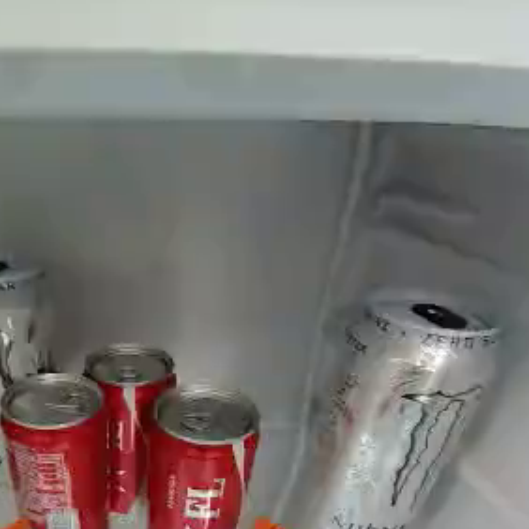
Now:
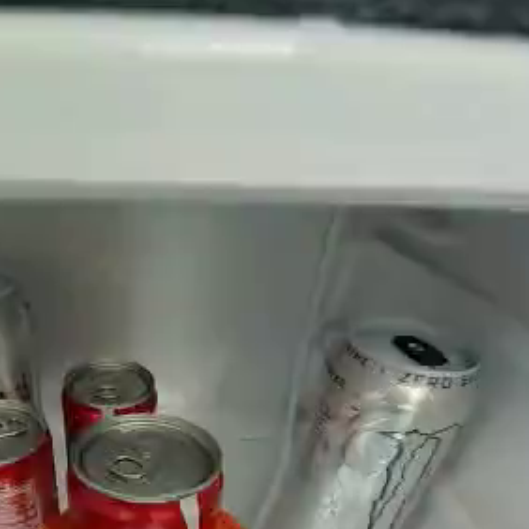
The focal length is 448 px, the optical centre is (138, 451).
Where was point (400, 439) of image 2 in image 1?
[423, 402]
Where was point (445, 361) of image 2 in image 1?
[466, 324]
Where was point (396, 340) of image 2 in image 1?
[415, 308]
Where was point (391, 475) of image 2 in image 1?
[415, 441]
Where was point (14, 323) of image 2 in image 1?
[41, 305]
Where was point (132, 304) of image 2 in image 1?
[148, 295]
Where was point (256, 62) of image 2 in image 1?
out of view
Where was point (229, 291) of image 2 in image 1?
[243, 281]
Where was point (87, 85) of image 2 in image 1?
out of view
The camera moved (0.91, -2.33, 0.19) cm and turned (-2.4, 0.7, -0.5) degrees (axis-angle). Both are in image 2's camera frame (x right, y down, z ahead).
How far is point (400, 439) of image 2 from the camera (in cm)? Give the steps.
In image 1: (423, 402)
Lens distortion: small
With the camera's turn undone = (423, 402) rotated by (2.4, -0.7, 0.5) degrees = (417, 386)
Disparity in y = 386 - 439 = -53 px
Pixels from centre = 386 - 451 = -65 px
Depth = (focal length × move down - pixels from centre × move ahead) / disparity = (448 × (-2.33) - (-65) × 0.19) / (-53) = (-1043.84 - (-12.35)) / (-53) = -1031.49 / (-53) = 19.5 cm
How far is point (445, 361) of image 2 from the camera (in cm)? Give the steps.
In image 1: (466, 324)
Lens distortion: small
With the camera's turn undone = (466, 324) rotated by (2.4, -0.7, 0.5) degrees = (463, 308)
Disparity in y = 308 - 361 = -53 px
Pixels from centre = 308 - 451 = -143 px
Depth = (focal length × move down - pixels from centre × move ahead) / disparity = (448 × (-2.33) - (-143) × 0.19) / (-53) = (-1043.84 - (-27.17)) / (-53) = -1016.67 / (-53) = 19.2 cm
